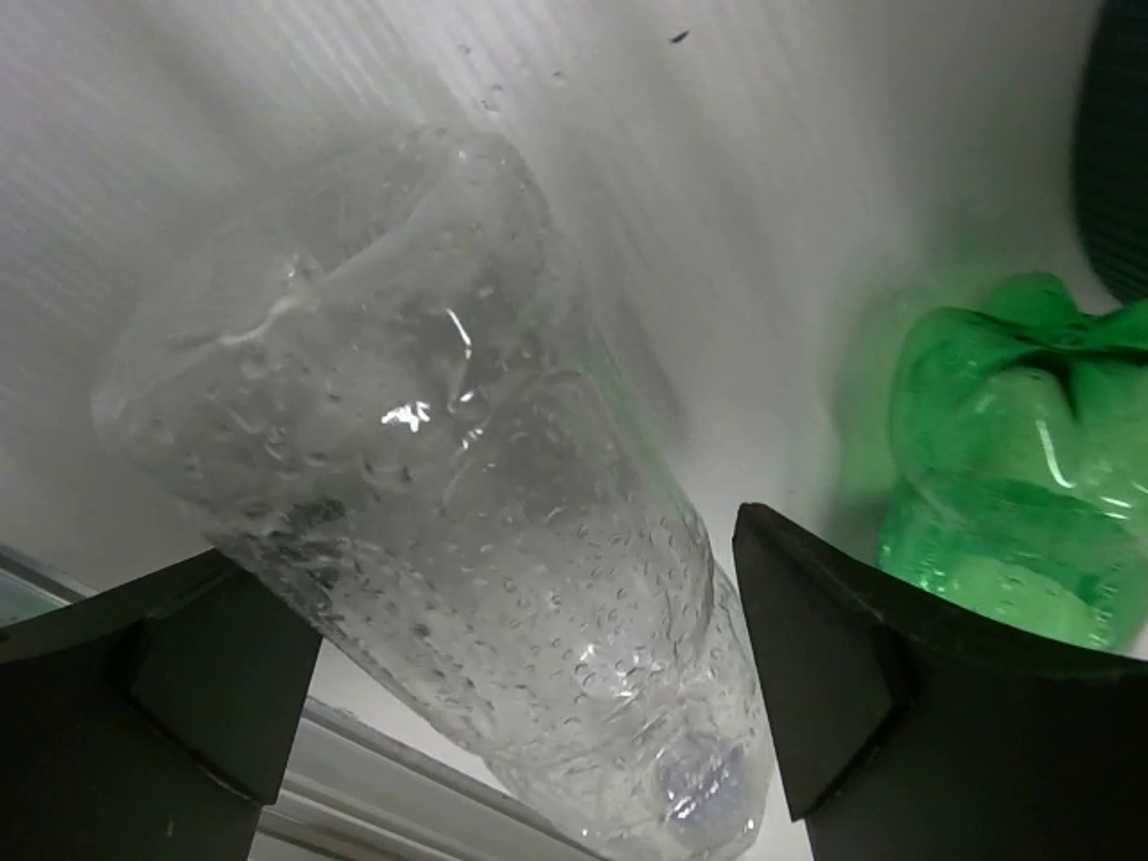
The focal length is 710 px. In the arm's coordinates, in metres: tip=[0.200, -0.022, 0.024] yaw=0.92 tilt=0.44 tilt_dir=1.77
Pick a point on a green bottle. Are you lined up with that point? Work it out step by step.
Green bottle: at (1017, 413)
Where the gripper would land: (518, 478)
Gap right in the image ≈ 0.088 m
Gap up in the image ≈ 0.027 m
Image right, in the arm's axes = (cos(yaw), sin(yaw)) = (cos(0.92), sin(0.92)) = (0.606, 0.796)
Image up, in the arm's axes = (-sin(yaw), cos(yaw)) = (-0.796, 0.606)
Move = gap right * image right + gap up * image up = 0.088 * (0.606, 0.796) + 0.027 * (-0.796, 0.606) = (0.032, 0.086) m
Target = tip + move = (0.200, -0.022) + (0.032, 0.086) = (0.232, 0.064) m
Length of the move = sqrt(0.032^2 + 0.086^2) = 0.092 m
Lined up (within 0.02 m)? 0.092 >= 0.02, so no
